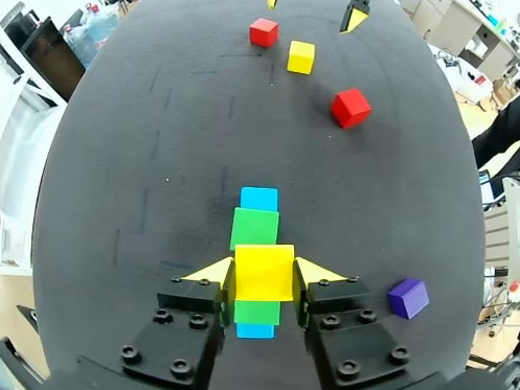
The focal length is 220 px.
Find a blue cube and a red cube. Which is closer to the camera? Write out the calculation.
Blue cube: at (264, 199), depth ≈ 18.1 cm
Red cube: at (352, 109), depth ≈ 21.2 cm
Depths: 18.1 < 21.2
Closer to the camera: blue cube
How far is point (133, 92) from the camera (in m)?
0.253
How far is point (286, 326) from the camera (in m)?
0.173
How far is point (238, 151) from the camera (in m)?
0.227
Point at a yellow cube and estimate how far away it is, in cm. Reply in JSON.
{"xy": [302, 52], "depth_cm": 23.6}
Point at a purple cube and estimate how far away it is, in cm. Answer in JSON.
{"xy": [407, 298], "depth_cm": 15.3}
